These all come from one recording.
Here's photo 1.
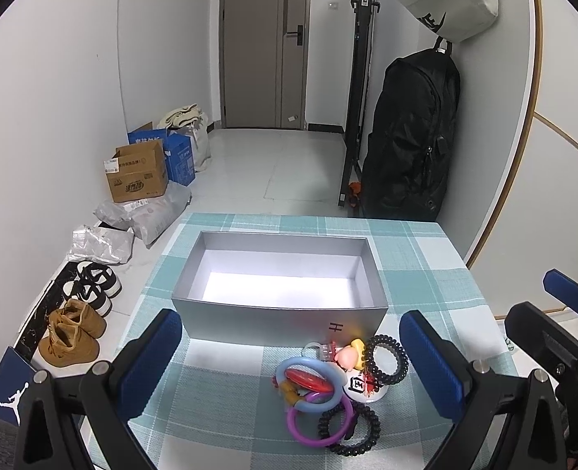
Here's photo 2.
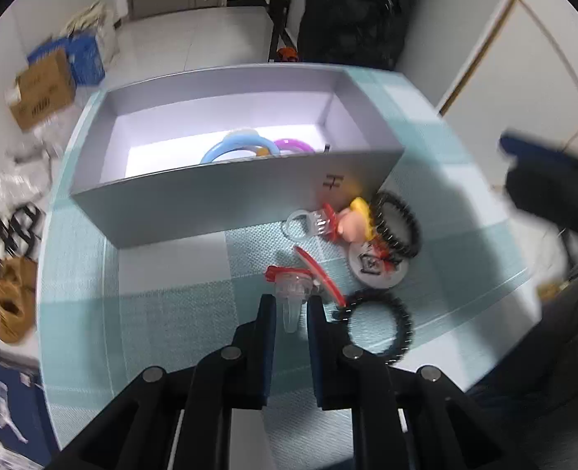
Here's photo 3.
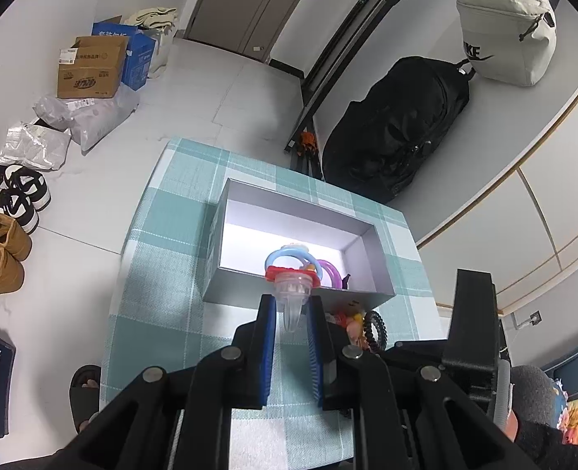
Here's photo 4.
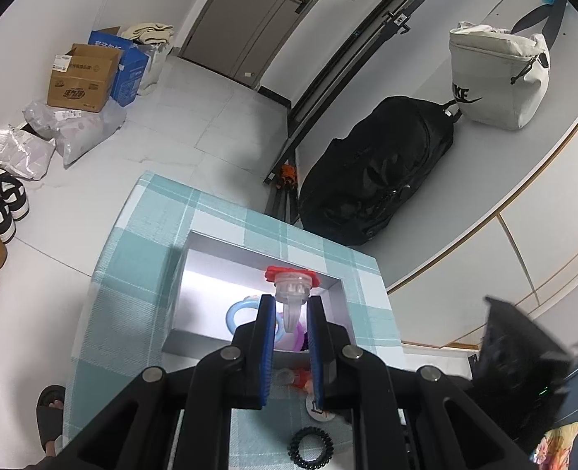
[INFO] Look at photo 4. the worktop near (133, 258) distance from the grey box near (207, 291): 3.4 in.
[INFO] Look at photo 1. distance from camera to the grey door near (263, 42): 73.9 in.
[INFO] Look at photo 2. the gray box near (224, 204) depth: 5.2 in.
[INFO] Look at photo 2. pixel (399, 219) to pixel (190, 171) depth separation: 3.1 in.
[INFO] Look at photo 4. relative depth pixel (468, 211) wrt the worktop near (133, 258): 7.8 in.
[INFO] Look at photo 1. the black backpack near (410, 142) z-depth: 17.6 in.
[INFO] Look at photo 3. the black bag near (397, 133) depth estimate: 19.1 in.
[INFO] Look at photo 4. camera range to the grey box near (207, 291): 10.1 in.
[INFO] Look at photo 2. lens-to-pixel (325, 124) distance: 8.5 in.
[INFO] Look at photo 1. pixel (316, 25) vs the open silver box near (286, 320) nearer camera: The open silver box near (286, 320).
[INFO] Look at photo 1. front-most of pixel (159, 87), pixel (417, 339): Pixel (417, 339).
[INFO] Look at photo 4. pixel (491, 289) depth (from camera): 23.9 in.
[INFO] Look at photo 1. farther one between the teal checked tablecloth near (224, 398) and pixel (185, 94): Pixel (185, 94).
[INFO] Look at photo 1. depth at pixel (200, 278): 10.3 in.
